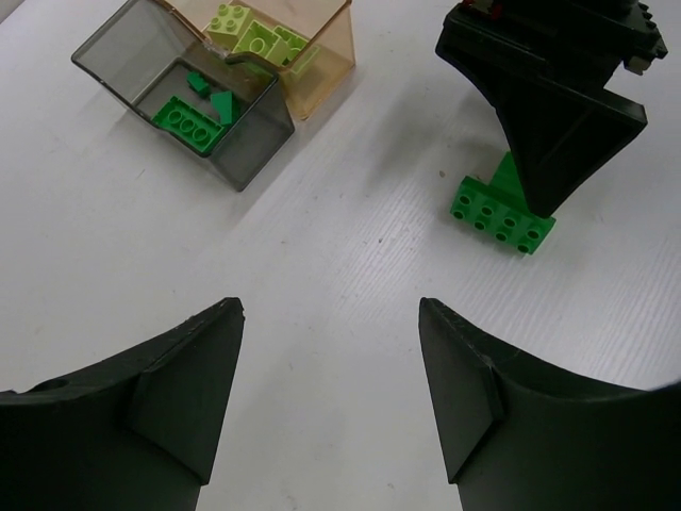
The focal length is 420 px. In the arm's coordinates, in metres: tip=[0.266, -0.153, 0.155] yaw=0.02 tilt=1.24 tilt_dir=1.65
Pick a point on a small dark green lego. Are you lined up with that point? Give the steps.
Small dark green lego: pixel (495, 208)
Going straight down, the gripper lands at: (369, 355)
Offset right in the picture ≈ 0.087 m
Offset up in the picture ≈ 0.087 m
Picture right, in the arm's axes = (cos(yaw), sin(yaw)) = (cos(0.02), sin(0.02)) = (1.000, 0.020)
Picture up, in the arm's axes = (-sin(yaw), cos(yaw)) = (-0.020, 1.000)
Move = offset right × picture right + offset up × picture up = 0.087 × (1.000, 0.020) + 0.087 × (-0.020, 1.000) = (0.085, 0.089) m
New position = tip + move = (0.266, -0.153) + (0.085, 0.089) = (0.351, -0.064) m
Distance to move = √(0.085² + 0.089²) = 0.123 m
Lined up (within 0.02 m)? 0.123 ≥ 0.02, so no
